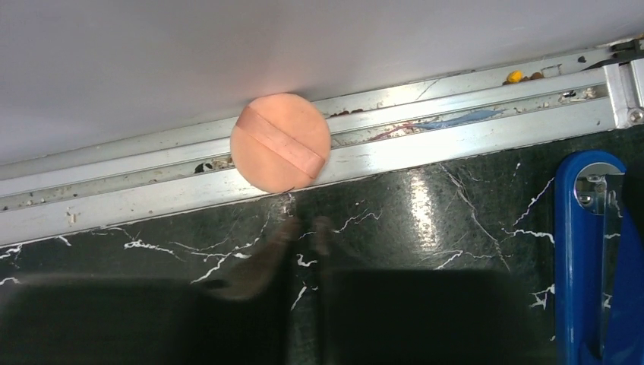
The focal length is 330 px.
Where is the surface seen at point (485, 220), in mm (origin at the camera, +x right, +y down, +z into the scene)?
(91, 20, 184)

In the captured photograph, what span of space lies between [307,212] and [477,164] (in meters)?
0.10

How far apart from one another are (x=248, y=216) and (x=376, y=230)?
71 mm

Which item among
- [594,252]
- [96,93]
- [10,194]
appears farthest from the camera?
[10,194]

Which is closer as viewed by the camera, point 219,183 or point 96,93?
point 96,93

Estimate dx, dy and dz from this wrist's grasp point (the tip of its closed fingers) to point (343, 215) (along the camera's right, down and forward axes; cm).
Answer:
(2.0, -0.1, 3.4)

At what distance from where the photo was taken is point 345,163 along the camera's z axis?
20.0cm

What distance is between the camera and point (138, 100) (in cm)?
16.9

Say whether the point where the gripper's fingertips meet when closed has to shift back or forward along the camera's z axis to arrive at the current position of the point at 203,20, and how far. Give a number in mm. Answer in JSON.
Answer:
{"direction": "back", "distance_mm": 34}

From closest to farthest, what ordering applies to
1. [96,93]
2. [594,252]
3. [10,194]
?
[96,93], [594,252], [10,194]

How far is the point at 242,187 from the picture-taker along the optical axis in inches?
7.80

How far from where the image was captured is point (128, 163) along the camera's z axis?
0.20 m

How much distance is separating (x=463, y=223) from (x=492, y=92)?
0.09 m

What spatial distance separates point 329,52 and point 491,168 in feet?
0.36

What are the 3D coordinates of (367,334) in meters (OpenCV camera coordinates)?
(0.004, 0.014, 0.031)

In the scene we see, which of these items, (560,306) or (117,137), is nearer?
(560,306)

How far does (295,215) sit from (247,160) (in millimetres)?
41

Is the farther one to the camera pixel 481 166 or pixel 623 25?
pixel 623 25

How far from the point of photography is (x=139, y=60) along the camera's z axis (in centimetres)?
13.1

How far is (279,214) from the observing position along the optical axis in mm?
183

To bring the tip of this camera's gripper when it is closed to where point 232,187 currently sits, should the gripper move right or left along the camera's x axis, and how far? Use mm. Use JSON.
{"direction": "left", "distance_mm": 46}

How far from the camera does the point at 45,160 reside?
207 millimetres

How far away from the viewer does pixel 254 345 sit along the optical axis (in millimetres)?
61

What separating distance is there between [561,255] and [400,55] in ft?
0.47

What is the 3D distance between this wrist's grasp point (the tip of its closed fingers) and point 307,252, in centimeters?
3.8

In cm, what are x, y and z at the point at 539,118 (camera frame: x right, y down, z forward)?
(13.6, -4.2, 20.5)

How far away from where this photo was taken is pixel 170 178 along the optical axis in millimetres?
206
